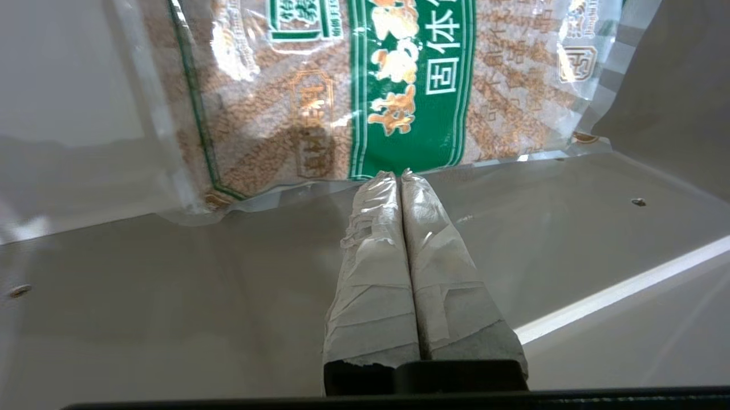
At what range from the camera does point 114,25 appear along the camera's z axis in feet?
0.53

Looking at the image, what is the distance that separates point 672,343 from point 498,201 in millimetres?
109

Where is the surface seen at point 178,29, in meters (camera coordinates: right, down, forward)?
(-0.077, -0.074, 0.152)

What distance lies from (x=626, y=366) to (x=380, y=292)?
0.443 ft

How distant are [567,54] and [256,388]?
24.7cm

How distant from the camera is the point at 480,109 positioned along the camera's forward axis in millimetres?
211

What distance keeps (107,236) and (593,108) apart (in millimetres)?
308

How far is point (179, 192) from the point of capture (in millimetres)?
207

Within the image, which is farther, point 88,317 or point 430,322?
point 88,317

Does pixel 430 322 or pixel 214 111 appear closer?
pixel 430 322

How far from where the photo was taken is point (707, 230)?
0.21 metres

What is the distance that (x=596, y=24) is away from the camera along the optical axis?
8.52 inches

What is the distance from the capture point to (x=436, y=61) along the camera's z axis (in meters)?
0.19

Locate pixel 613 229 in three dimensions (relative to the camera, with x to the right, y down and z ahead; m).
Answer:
(0.144, 0.013, 0.209)

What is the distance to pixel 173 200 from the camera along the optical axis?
0.21m

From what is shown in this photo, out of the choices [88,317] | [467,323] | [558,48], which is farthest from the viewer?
[558,48]

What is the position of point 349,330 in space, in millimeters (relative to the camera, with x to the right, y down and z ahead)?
(-3, 26, 75)

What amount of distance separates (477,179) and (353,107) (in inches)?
4.42

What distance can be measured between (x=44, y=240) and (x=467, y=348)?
0.743ft

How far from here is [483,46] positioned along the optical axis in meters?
0.20

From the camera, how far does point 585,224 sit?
21.3 cm

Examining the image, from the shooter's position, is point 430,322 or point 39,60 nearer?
point 430,322

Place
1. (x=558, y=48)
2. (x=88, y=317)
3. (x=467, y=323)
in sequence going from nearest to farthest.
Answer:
(x=467, y=323)
(x=88, y=317)
(x=558, y=48)
